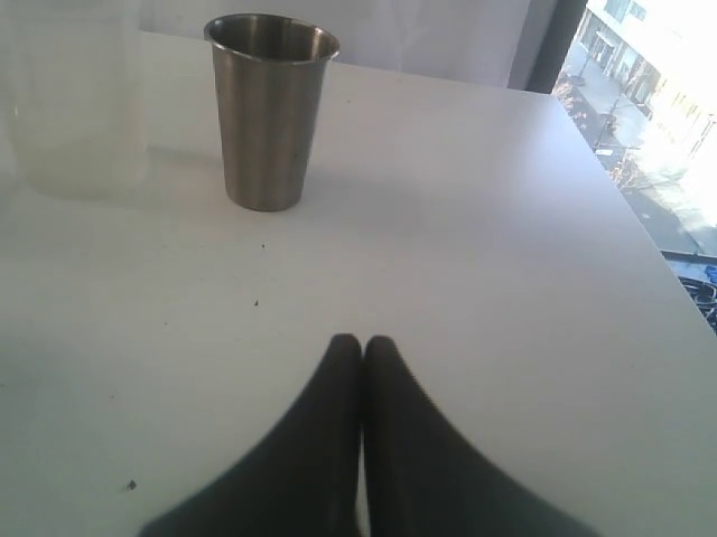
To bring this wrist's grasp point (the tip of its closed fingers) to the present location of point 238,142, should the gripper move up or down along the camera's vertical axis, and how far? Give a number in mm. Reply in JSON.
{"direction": "up", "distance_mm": 104}

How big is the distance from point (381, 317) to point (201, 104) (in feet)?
1.103

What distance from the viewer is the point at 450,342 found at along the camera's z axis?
34.2 centimetres

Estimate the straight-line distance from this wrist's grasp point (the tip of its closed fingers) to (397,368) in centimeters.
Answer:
1.9

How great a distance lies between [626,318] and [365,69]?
1.550 ft

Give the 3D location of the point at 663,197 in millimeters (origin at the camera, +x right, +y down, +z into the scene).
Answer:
(966, -143, 1756)

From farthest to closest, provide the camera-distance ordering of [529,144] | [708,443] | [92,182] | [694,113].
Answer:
[694,113] > [529,144] > [92,182] > [708,443]

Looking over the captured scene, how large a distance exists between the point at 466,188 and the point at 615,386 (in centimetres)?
22.6

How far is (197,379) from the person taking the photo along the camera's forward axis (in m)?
0.293

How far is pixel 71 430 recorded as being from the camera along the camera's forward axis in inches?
10.24

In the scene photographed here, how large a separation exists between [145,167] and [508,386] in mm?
315

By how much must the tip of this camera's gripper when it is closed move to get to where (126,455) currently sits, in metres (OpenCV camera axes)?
(-0.107, 0.063, 0.134)

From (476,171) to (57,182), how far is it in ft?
1.177

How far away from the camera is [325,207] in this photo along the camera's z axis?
0.445 m

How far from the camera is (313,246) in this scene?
0.400 metres

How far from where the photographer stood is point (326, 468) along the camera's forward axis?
69 mm

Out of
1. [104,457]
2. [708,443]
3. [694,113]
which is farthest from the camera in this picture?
[694,113]

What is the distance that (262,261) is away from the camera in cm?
37.9

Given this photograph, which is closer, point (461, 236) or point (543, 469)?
point (543, 469)

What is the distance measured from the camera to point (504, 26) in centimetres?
72.6

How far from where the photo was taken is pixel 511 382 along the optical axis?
32.3 cm

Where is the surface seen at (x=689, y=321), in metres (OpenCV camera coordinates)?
(0.235, 0.056, 0.394)

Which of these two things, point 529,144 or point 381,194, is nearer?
point 381,194

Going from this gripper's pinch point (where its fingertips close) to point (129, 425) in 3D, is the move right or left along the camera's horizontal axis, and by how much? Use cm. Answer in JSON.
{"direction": "left", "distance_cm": 11.1}

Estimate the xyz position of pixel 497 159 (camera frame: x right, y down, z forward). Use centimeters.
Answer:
(14.3, -8.5, 56.4)

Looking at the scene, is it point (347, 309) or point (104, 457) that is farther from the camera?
point (347, 309)

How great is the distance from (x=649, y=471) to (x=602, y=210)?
0.904ft
